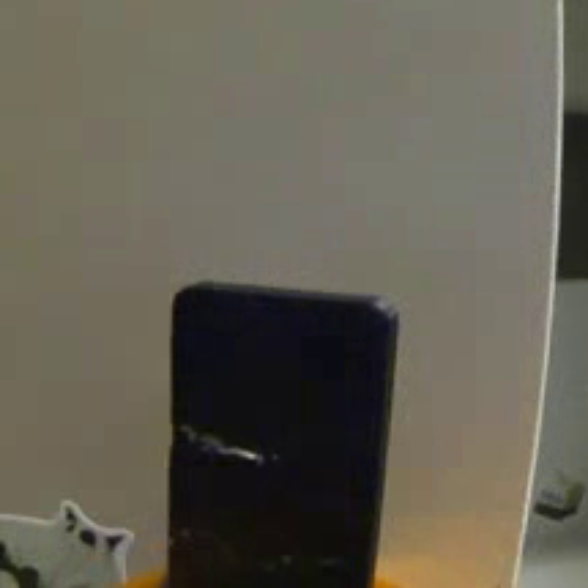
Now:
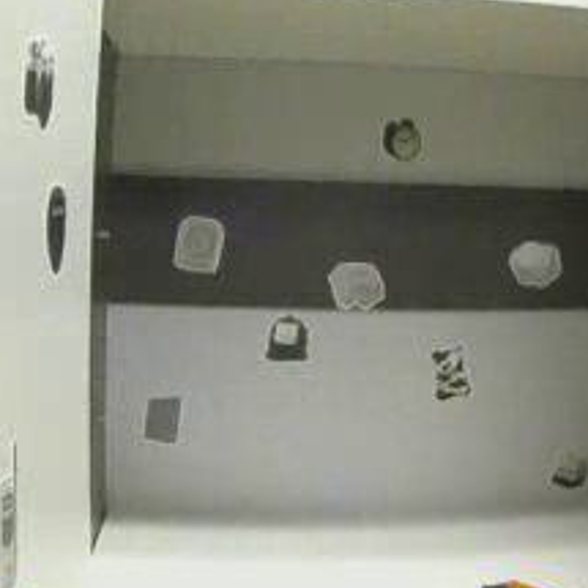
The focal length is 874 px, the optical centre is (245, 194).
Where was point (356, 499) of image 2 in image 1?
hidden
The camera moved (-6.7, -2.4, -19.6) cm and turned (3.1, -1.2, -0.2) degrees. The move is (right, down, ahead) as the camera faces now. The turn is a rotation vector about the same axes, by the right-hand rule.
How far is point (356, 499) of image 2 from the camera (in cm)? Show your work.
In image 1: hidden, so can't triangulate
Estimated depth ≈ 70.9 cm
